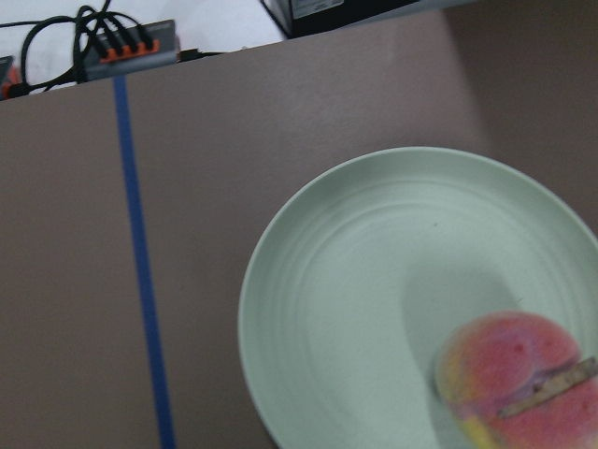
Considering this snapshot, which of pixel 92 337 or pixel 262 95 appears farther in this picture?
pixel 262 95

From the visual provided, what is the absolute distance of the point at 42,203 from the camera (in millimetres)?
317

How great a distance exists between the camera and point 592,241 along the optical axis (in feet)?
0.842

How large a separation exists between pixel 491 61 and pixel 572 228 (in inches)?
5.38

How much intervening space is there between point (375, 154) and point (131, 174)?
17.7 cm

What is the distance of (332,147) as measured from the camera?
1.021 ft

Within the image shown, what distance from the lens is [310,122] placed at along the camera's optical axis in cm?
31.6

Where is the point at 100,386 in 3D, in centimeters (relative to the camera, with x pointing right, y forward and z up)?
(-13.3, 28.9, -11.0)

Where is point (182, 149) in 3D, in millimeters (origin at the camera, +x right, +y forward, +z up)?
(-86, 319, 54)

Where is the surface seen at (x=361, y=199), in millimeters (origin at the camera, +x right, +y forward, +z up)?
(41, 288, 16)

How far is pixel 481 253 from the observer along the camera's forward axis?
0.282 m

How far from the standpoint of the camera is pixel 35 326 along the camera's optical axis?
299 millimetres

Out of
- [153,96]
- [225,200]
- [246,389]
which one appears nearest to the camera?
[246,389]

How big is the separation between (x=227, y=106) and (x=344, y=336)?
0.186 m

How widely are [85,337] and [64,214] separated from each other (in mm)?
90

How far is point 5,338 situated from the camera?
0.299m

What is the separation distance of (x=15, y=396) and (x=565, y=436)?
1.081ft

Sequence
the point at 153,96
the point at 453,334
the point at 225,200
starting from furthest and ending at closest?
1. the point at 153,96
2. the point at 225,200
3. the point at 453,334

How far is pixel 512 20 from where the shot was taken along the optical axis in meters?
0.323

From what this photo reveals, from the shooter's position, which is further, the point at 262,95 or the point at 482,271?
the point at 262,95

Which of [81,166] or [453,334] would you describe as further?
[81,166]

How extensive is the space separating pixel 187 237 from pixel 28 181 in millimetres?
131

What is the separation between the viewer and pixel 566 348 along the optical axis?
0.214 m
